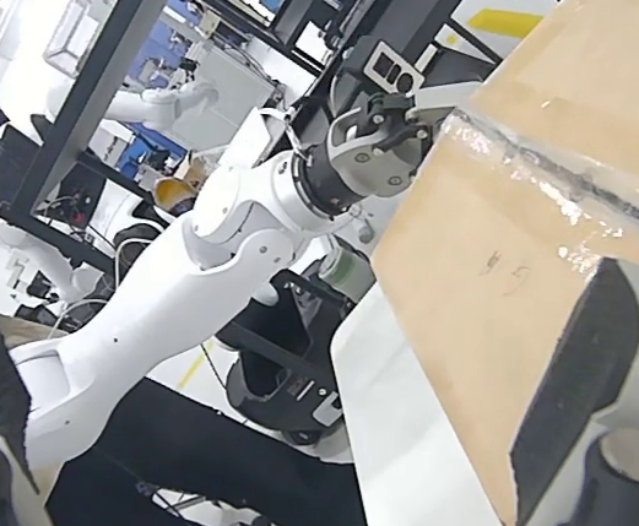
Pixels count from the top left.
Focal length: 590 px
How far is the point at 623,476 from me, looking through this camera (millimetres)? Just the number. 72
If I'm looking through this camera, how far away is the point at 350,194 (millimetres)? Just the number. 478
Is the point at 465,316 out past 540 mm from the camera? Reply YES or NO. NO
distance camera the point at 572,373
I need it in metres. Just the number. 0.090
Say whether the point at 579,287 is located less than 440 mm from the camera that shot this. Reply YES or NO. YES
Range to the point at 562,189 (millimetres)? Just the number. 252
